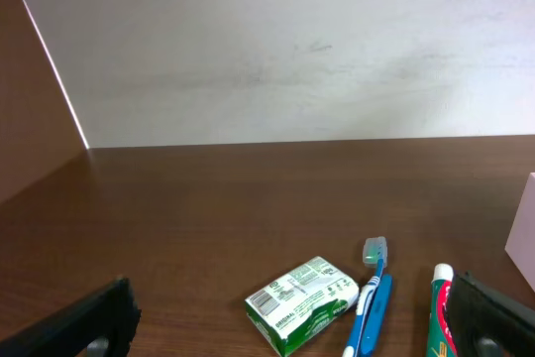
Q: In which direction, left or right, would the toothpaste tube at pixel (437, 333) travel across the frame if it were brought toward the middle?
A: left
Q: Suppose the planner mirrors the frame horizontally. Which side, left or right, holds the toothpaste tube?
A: left
